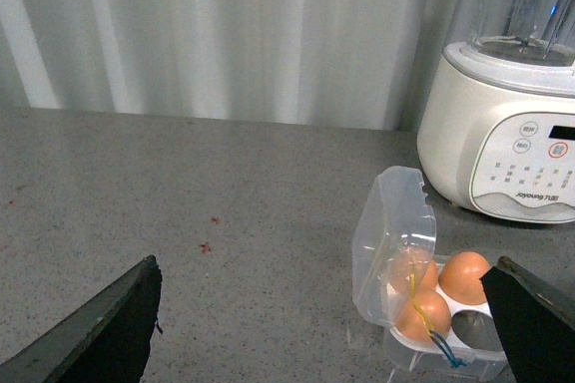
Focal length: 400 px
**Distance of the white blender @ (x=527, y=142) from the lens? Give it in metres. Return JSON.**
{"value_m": 0.404}

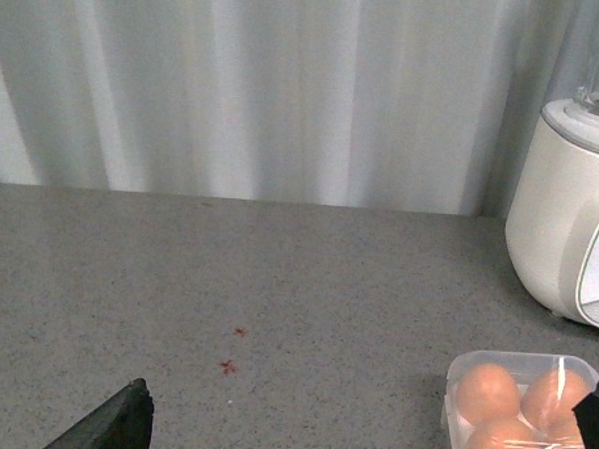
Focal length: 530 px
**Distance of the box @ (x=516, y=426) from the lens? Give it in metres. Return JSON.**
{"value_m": 0.305}

